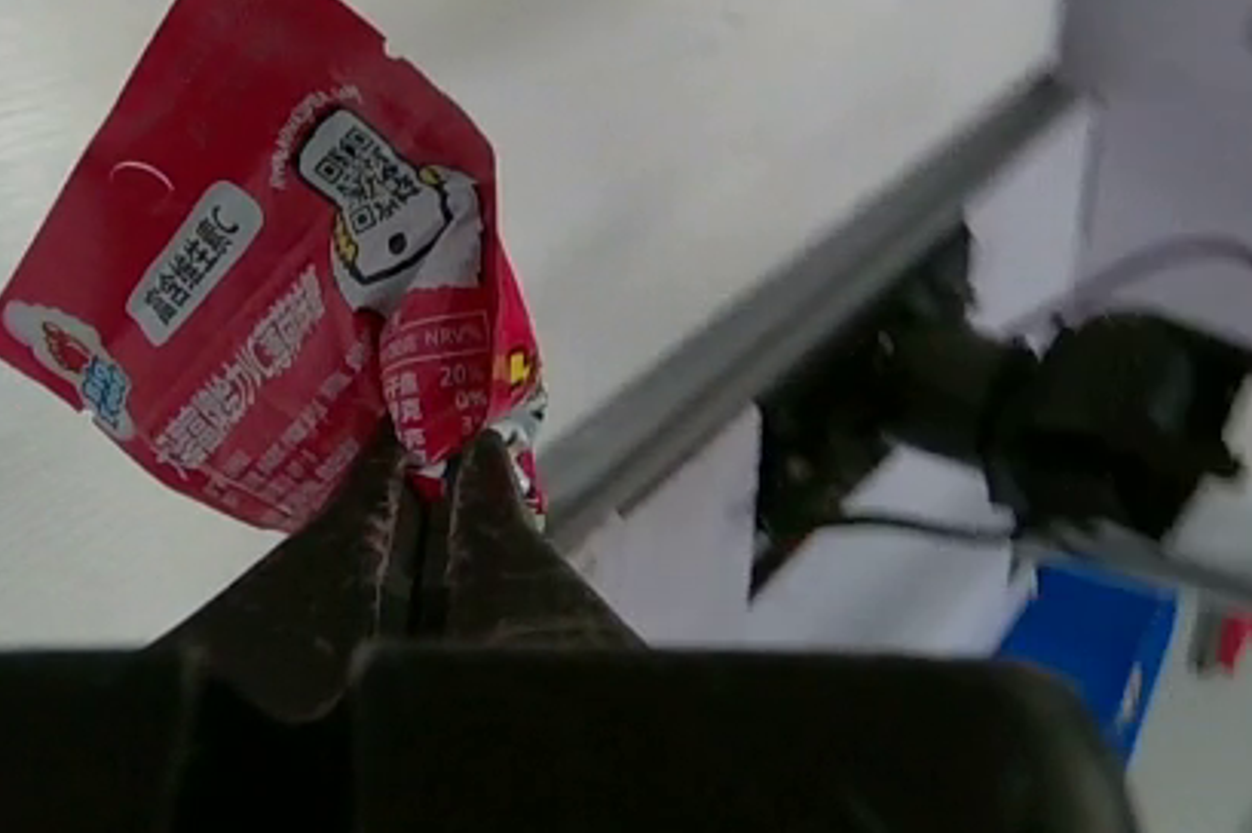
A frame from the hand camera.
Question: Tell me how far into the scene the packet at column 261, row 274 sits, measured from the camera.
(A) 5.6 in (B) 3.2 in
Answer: (A) 5.6 in

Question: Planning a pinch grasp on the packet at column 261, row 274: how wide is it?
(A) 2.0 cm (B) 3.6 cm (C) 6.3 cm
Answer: (C) 6.3 cm

